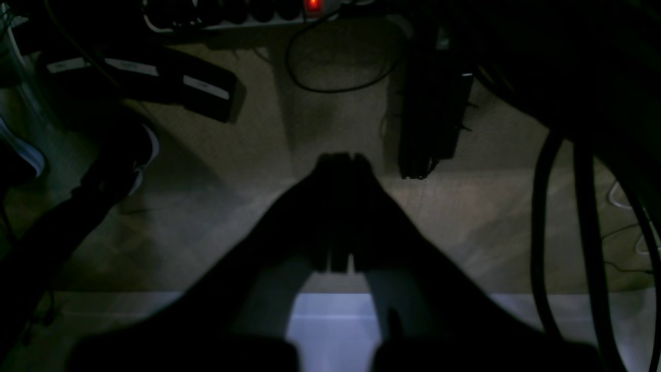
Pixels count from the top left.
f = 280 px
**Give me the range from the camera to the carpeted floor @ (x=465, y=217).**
0.954 metres

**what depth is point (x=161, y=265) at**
1.192 metres

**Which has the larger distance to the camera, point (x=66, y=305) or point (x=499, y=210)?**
point (x=66, y=305)

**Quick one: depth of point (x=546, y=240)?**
1.033 metres

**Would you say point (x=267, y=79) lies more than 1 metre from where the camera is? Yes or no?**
no

